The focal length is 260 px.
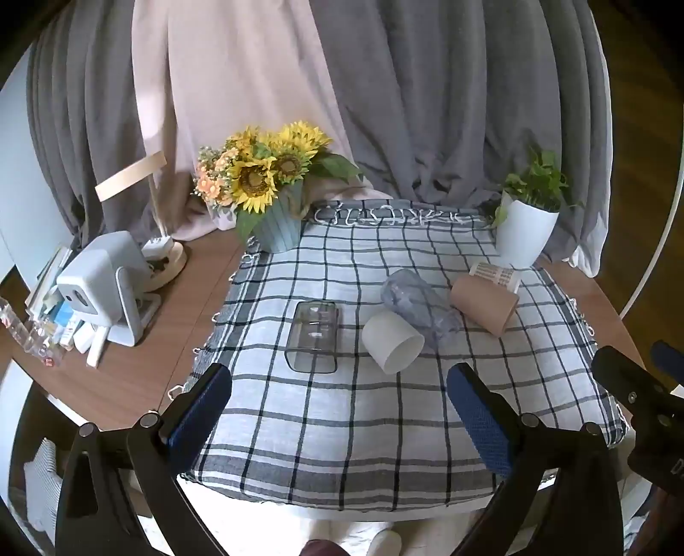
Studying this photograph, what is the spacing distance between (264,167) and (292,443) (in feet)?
1.31

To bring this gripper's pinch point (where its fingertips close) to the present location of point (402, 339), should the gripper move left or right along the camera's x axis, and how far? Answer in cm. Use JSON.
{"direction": "right", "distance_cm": 7.7}

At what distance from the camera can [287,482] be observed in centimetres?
24.0

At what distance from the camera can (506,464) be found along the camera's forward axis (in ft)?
0.17

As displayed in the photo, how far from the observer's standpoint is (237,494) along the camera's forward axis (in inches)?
8.89

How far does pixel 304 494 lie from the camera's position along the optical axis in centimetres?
22.9

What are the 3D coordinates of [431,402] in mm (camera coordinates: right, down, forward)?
(120, 146, 307)

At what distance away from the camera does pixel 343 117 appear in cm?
54.9

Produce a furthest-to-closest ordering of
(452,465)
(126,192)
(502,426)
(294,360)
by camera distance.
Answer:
(126,192) > (294,360) > (452,465) > (502,426)

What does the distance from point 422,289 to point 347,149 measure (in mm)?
406

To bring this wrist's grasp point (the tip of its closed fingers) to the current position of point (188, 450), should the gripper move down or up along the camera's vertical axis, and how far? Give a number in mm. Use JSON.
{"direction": "down", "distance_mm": 17}

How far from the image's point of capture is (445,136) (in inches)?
19.71

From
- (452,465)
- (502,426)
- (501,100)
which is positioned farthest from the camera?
(501,100)

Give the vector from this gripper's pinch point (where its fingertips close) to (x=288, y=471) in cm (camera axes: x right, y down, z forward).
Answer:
(-5.8, 17.6, 12.0)

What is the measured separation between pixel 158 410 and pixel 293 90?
0.66 metres

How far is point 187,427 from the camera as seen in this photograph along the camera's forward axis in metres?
0.07

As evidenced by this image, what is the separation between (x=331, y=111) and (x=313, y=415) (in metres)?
0.63

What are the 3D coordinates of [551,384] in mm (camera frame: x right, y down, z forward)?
(330, 146, 289)

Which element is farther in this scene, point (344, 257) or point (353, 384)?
point (344, 257)

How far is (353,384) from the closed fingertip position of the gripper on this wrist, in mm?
227

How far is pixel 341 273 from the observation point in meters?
0.51

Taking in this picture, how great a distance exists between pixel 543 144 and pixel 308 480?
29.95 inches

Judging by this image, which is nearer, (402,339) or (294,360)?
(402,339)

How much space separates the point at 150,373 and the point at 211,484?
0.754 feet

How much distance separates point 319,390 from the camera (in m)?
0.33

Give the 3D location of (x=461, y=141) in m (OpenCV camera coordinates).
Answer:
(0.266, -0.322, 0.459)

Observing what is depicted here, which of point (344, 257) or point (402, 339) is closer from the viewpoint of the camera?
point (402, 339)
